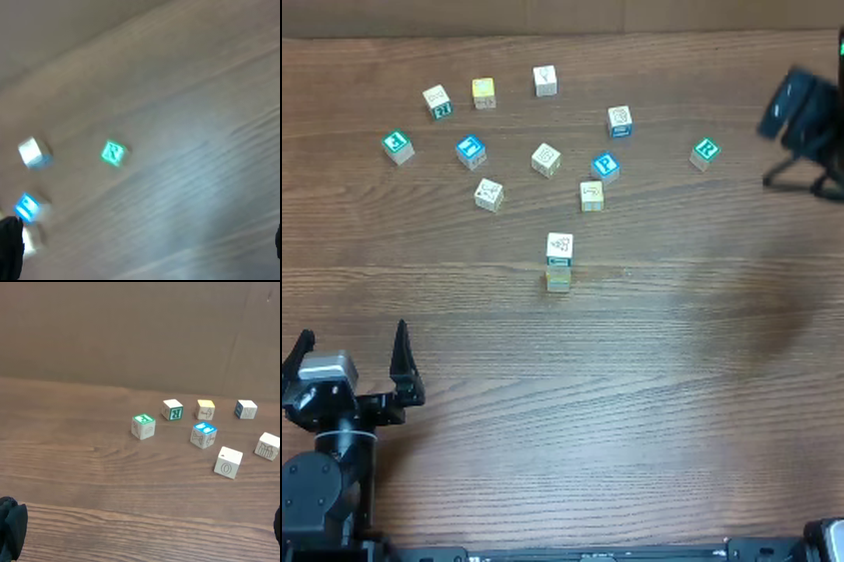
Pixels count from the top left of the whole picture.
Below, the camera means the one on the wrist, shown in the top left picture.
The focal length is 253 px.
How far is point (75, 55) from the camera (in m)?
0.437
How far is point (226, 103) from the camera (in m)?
0.362
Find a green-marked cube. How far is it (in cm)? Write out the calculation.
Pixel: (114, 152)
Edges: (103, 148), (124, 157)
Span in the image = sqrt((124 - 103)^2 + (157 - 148)^2) = 23 px
Physical span ≈ 3.2 cm
Depth = focal length * physical span / span in the image = 253 * 3.2 / 23 = 35.2 cm
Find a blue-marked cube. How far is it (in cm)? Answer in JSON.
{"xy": [26, 206], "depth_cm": 34.7}
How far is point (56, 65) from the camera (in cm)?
44.1
